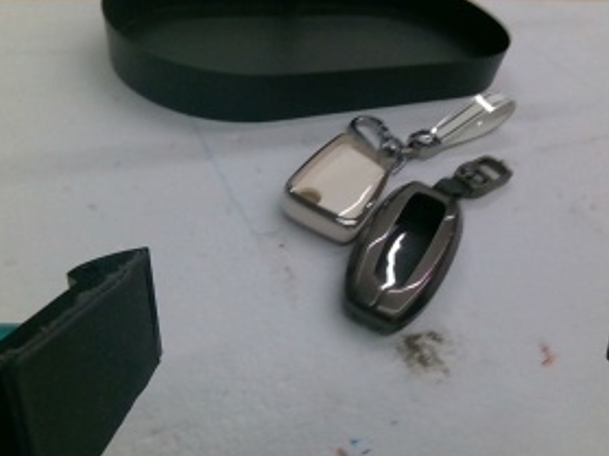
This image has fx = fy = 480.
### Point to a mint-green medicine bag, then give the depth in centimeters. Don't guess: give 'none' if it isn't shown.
none

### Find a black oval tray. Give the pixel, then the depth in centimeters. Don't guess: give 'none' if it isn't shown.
column 311, row 84, 27.4 centimetres

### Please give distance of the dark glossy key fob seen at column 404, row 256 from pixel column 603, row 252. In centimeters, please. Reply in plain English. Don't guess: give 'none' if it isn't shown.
The dark glossy key fob seen at column 404, row 256 and pixel column 603, row 252 are 12.5 centimetres apart.

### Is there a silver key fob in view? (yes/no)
Yes.

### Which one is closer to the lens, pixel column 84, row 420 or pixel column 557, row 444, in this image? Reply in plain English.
Pixel column 84, row 420 and pixel column 557, row 444 differ in depth, and the closer of them is pixel column 84, row 420.

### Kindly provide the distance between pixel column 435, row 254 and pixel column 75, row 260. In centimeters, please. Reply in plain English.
Measured point to point, pixel column 435, row 254 and pixel column 75, row 260 are 14.9 centimetres apart.

